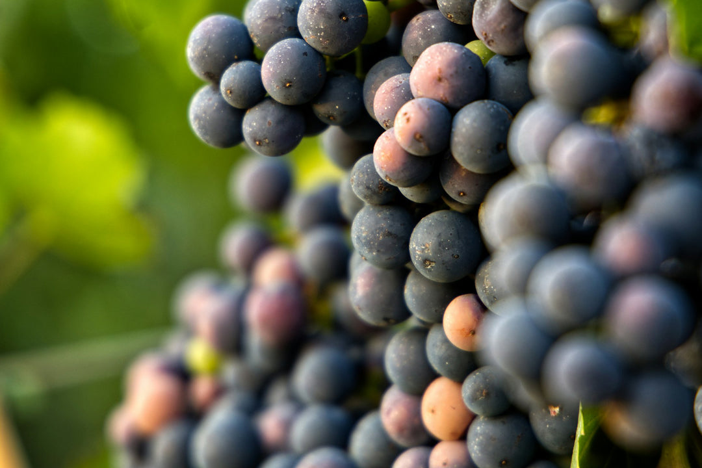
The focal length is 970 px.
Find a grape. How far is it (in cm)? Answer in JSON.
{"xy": [573, 67], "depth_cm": 15.4}
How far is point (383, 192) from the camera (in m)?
0.198
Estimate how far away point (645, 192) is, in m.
0.150
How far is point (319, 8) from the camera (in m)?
0.191
